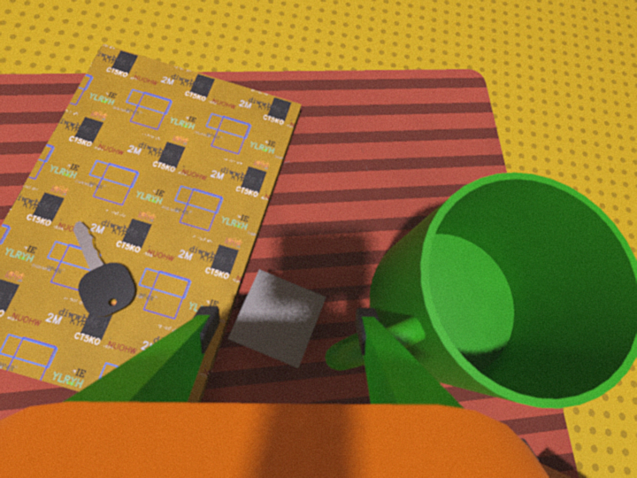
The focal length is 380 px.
The block located at column 277, row 319 — depth (centimetres)?

I'd estimate 17.8 cm.

Camera-to-mug located at column 510, row 294 range (centimetres)?

I'd say 22.4 cm.

Say the depth of the book located at column 146, row 210. Answer in centimetres.

About 21.1 cm.

is the point at column 601, row 144 behind the key located at column 103, row 280 depth-wise

yes

Distance of the point at column 71, row 372 from the lens (centimetres)?

The point at column 71, row 372 sits about 18.6 cm away.

Which has the larger depth value, the point at column 572, row 210 or the point at column 608, row 55?

Probably the point at column 608, row 55.

Does the point at column 489, row 134 appear deeper in the image than the point at column 571, row 411?

yes

Depth to the point at column 310, row 177, please. Answer in centimetres.

Its depth is about 23.7 cm.

